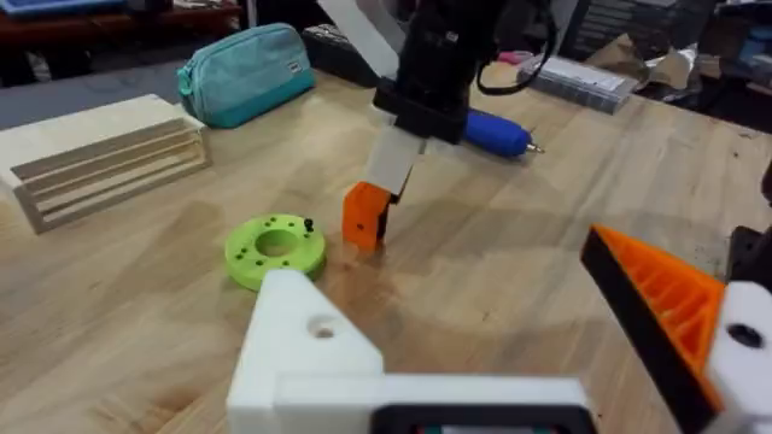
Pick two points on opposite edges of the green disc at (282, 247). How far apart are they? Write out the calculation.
Actual size: about 8.6 cm
Edges: (226, 260), (324, 239)
Apparent size = sqrt((324 - 226)^2 + (260 - 239)^2) = 100 px
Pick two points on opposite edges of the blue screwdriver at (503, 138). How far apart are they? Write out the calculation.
Actual size: about 4.5 cm
Edges: (498, 154), (509, 121)
Apparent size = sqrt((509 - 498)^2 + (154 - 121)^2) = 35 px
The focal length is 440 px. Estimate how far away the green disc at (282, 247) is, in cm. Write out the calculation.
Depth = focal length * actual size / apparent size = 440 * 8.6 / 100 = 37.8 cm
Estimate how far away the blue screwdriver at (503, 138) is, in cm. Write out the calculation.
Depth = focal length * actual size / apparent size = 440 * 4.5 / 35 = 56.6 cm
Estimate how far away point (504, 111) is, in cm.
73.6
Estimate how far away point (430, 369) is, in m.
0.330
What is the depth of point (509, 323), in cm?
37.2
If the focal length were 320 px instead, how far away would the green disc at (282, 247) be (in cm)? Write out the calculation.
Depth = focal length * actual size / apparent size = 320 * 8.6 / 100 = 27.5 cm
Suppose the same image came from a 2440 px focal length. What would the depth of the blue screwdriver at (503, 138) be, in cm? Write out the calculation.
Depth = focal length * actual size / apparent size = 2440 * 4.5 / 35 = 313.7 cm
